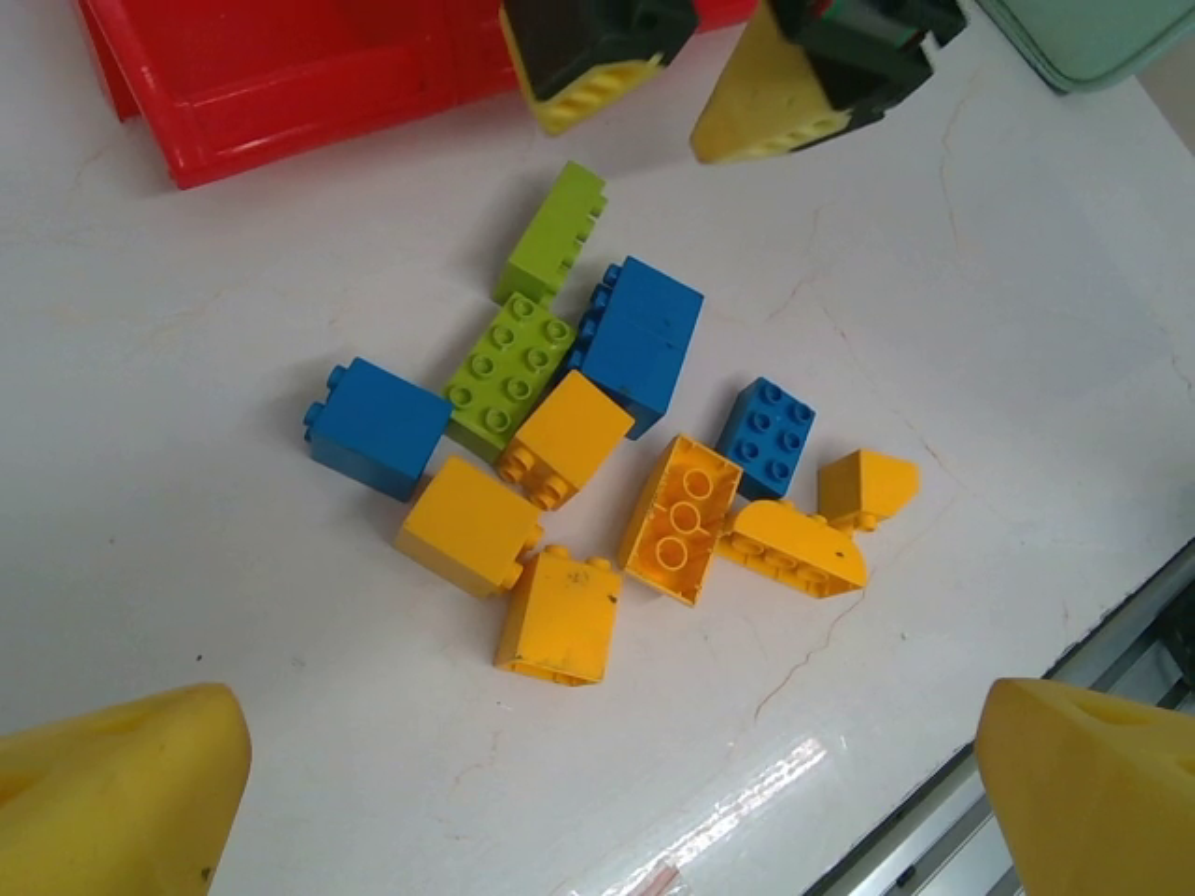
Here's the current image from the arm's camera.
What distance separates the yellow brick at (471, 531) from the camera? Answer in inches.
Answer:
The yellow brick at (471, 531) sits about 10 in away.
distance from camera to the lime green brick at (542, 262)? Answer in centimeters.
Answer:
Its depth is about 30 cm.
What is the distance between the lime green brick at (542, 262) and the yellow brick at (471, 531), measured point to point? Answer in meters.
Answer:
~0.12 m
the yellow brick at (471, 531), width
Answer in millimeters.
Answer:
Best guess: 38 mm.
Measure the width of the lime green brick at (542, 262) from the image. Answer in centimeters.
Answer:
Something like 2 cm.
